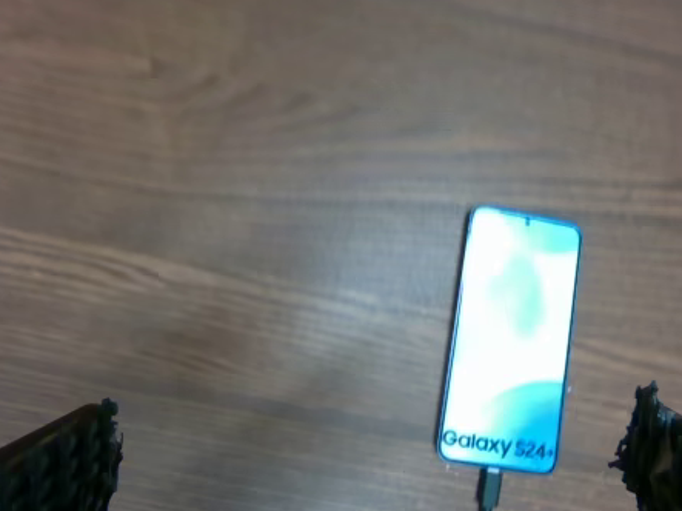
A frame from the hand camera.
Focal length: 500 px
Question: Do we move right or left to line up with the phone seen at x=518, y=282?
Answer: Right

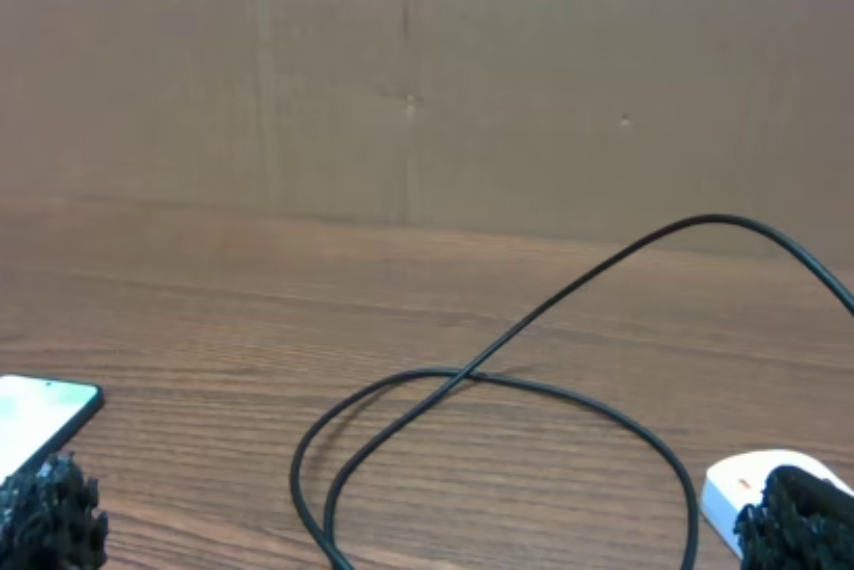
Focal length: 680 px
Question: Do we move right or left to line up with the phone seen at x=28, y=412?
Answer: Left

